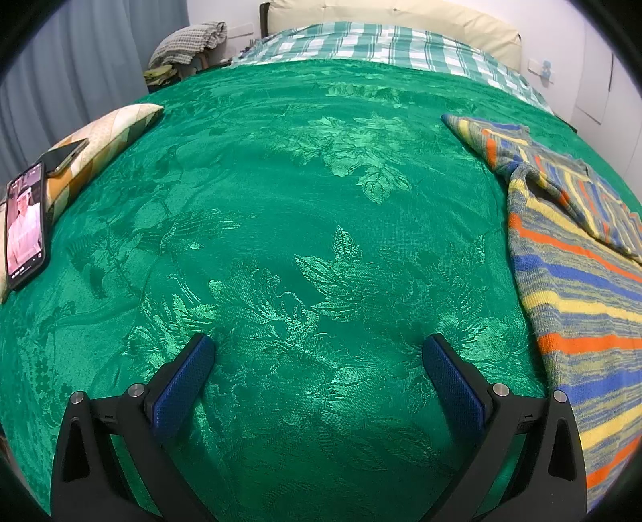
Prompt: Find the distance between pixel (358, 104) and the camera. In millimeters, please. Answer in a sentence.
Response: The distance from the camera to pixel (358, 104) is 283 mm.

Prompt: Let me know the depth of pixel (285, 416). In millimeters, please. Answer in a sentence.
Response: From the look of it, pixel (285, 416) is 93 mm from the camera.

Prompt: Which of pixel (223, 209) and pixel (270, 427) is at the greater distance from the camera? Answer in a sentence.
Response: Looking at pixel (223, 209) and pixel (270, 427), the one further back is pixel (223, 209).

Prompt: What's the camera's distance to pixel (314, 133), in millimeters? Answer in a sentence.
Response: From the lens, pixel (314, 133) is about 227 mm away.

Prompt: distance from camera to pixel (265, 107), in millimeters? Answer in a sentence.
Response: In this image, the depth of pixel (265, 107) is roughly 300 mm.

